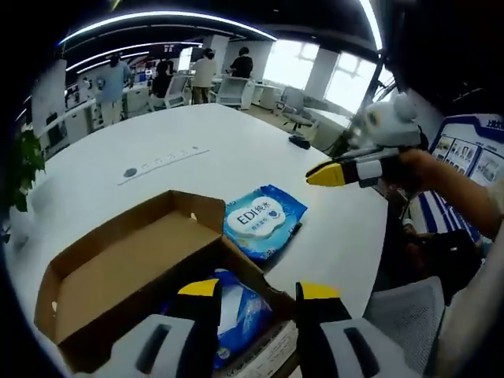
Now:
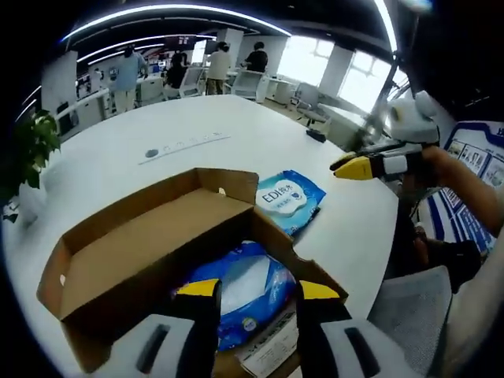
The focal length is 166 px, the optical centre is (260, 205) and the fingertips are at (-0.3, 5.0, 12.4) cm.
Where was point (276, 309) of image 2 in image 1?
[251, 338]
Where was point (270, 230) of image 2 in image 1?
[240, 260]
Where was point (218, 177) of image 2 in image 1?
[190, 201]
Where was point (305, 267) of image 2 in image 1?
[277, 297]
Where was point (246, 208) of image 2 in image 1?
[215, 237]
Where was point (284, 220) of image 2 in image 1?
[260, 243]
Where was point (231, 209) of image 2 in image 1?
[202, 239]
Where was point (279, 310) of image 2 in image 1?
[254, 339]
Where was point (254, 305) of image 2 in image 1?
[227, 336]
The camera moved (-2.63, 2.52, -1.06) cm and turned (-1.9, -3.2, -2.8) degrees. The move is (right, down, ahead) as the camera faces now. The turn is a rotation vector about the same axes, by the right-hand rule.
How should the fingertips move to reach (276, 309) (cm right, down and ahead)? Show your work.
In image 1: (251, 338)
Lens distortion: too large to triangulate
Depth ≈ 15.3 cm
Right of the camera ≈ 1.8 cm
Down from the camera ≈ 11.2 cm
From the fingertips = (right, down, depth) − fingertips = (1.8, 11.2, 15.3) − (-0.3, 5.0, 12.4) = (2.1, 6.2, 2.9) cm
Between the fingers? no
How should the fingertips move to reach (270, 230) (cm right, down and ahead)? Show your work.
In image 1: (240, 260)
Lens distortion: small
Corrected for the turn = (240, 260) rotated by (1.9, 3.2, 2.8) degrees = (247, 253)
Parallax in x = 247 − 270 = -23 px
Pixels from centre = 247 − 260 = -13 px
Depth = (focal length × move right − pixels from centre × move ahead) ÷ parallax = (166 × (-2.63) − (-13) × (-1.06)) ÷ (-23) = (-436.58 − 13.78) ÷ (-23) = -450.36 ÷ (-23) = 19.6 cm
Right of the camera = (x − centre x) × depth ÷ focal length = (270 − 260) × 19.6 ÷ 166 = 1.2 cm
Down from the camera = (y − centre y) × depth ÷ focal length = (230 − 205) × 19.6 ÷ 166 = 3.0 cm
From the fingertips = (right, down, depth) − fingertips = (1.2, 3.0, 19.6) − (-0.3, 5.0, 12.4) = (1.5, -2.0, 7.2) cm
Between the fingers? no
